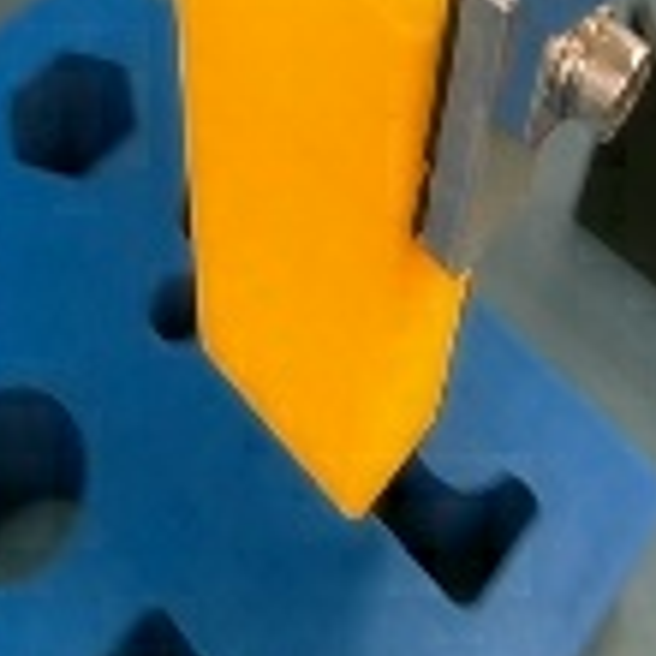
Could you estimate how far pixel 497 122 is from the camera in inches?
4.62

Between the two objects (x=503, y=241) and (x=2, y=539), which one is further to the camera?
(x=503, y=241)

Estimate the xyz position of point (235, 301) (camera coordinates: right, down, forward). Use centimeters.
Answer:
(-1.8, -0.4, 17.7)

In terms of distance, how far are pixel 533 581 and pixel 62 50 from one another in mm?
194

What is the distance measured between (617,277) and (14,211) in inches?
8.13

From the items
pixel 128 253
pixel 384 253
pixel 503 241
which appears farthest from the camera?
pixel 503 241

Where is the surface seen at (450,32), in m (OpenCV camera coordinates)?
(0.015, -0.028, 0.117)

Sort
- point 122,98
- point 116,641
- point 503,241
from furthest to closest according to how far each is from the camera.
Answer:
point 503,241, point 122,98, point 116,641

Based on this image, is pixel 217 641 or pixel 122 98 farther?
pixel 122 98

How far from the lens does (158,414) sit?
0.25 metres

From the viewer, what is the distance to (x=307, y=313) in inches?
6.40

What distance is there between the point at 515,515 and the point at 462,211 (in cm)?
13.8

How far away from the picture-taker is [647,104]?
0.30 meters

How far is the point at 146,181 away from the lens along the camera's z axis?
0.925 ft

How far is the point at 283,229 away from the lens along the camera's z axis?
0.15m

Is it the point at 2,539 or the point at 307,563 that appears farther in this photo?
the point at 2,539

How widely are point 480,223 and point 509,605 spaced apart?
118 millimetres

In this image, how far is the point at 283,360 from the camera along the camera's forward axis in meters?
0.18

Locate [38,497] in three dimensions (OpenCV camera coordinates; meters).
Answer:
(-0.089, 0.039, 0.285)

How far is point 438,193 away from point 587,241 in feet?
0.75

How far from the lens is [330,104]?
0.13m

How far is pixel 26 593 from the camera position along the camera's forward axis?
0.23 m

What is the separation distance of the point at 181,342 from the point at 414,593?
0.09 m
